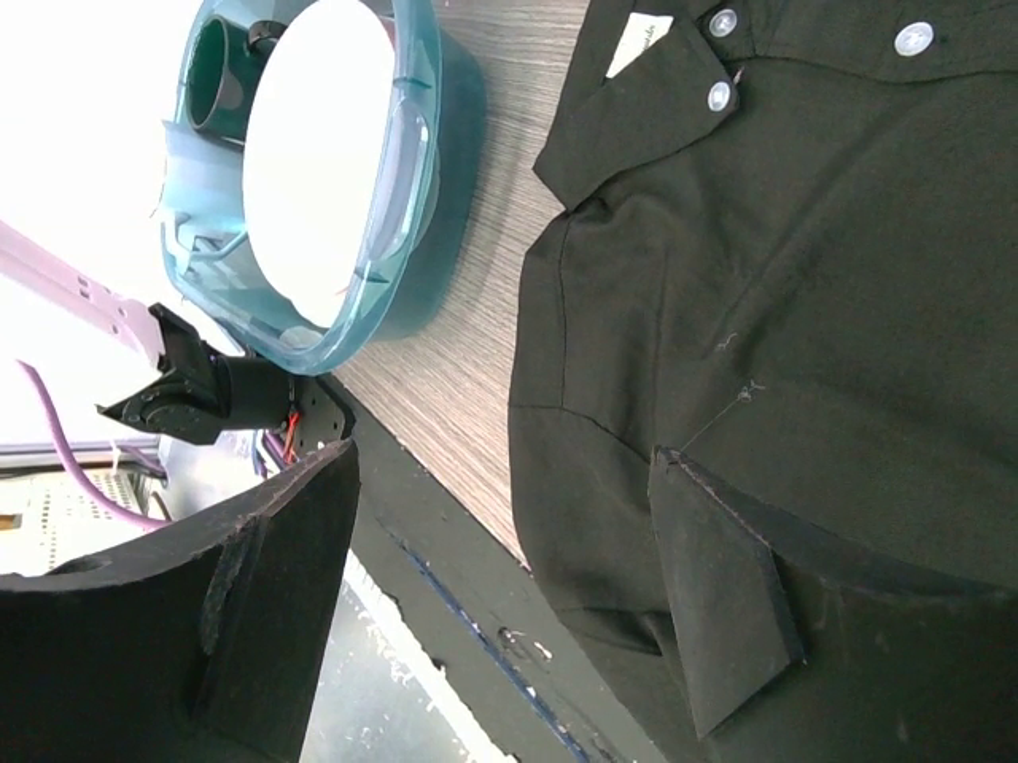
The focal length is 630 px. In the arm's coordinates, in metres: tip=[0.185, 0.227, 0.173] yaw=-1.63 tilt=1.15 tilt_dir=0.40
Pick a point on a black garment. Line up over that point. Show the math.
Black garment: at (765, 404)
Going straight down, the gripper lands at: (766, 448)
Gap right in the image ≈ 0.001 m
Gap up in the image ≈ 0.019 m
Image right, in the arm's axes = (cos(yaw), sin(yaw)) = (cos(-1.63), sin(-1.63)) = (-0.059, -0.998)
Image up, in the arm's axes = (-sin(yaw), cos(yaw)) = (0.998, -0.059)
Move = gap right · image right + gap up · image up = 0.001 · (-0.059, -0.998) + 0.019 · (0.998, -0.059) = (0.019, -0.002) m
Target = tip + move = (0.185, 0.227) + (0.019, -0.002) = (0.204, 0.225) m
Distance to move = √(0.019² + (-0.002)²) = 0.019 m
Lined up to begin with (within 0.02 m)? 0.019 < 0.02, so yes
